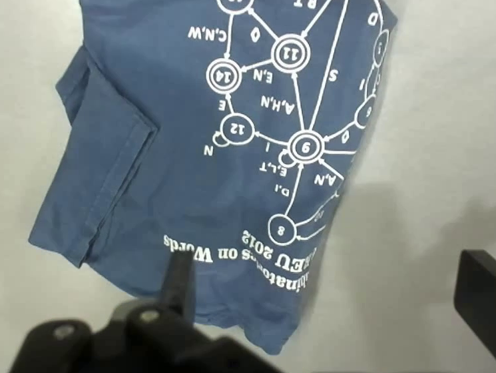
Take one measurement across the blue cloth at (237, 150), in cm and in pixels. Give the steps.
Physical size ≈ 24.7 cm
Edge pixels: (64, 106), (344, 177)
Apparent size = √((344 − 64)² + (177 − 106)²) = 289 px
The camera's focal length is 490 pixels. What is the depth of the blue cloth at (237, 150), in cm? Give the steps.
Depth = focal length × physical size / apparent size = 490 × 24.7 / 289 = 41.9 cm
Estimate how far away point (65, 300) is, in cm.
54.9
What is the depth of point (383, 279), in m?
0.493
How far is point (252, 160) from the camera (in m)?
0.414
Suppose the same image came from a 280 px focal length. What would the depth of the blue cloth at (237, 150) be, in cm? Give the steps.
Depth = focal length × physical size / apparent size = 280 × 24.7 / 289 = 23.9 cm
